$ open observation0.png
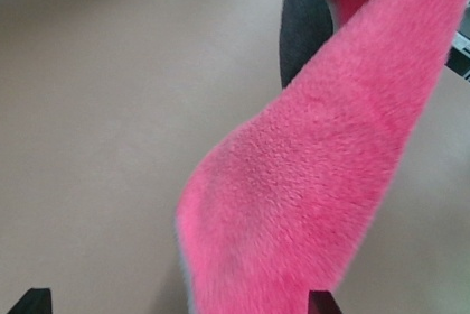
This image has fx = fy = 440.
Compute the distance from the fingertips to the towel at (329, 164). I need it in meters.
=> approx. 0.107 m
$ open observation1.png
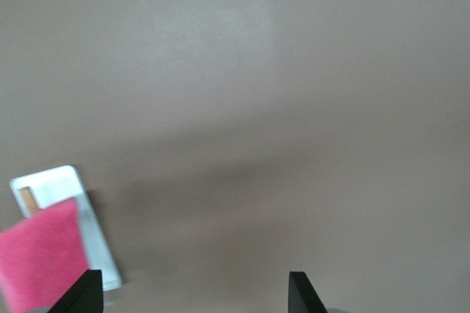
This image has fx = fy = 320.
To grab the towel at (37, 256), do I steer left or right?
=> left
